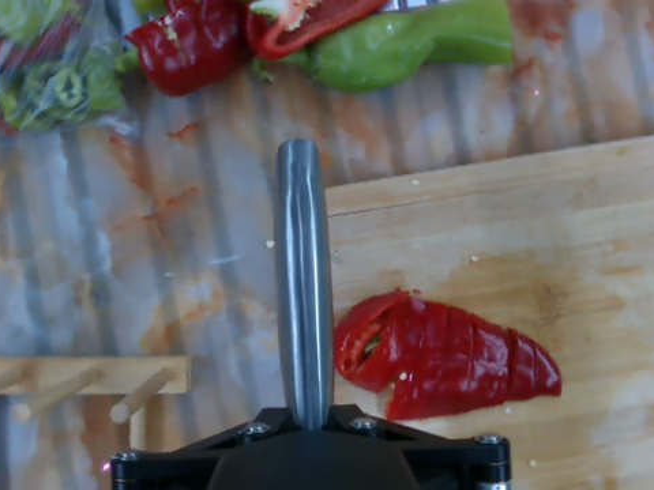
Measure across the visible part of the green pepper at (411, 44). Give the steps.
Actual size ≈ 12.6 cm
Opposite edges: (300, 66), (509, 25)
Size in the image = √((509 − 300)² + (66 − 25)²) = 213 px
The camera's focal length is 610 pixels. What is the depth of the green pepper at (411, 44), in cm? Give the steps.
Depth = focal length × actual size ÷ size in the image = 610 × 12.6 ÷ 213 = 36.1 cm
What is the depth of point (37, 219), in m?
0.390
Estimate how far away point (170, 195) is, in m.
0.391
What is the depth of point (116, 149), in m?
0.392
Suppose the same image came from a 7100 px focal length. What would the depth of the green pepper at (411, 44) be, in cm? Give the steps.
Depth = focal length × actual size ÷ size in the image = 7100 × 12.6 ÷ 213 = 420.0 cm
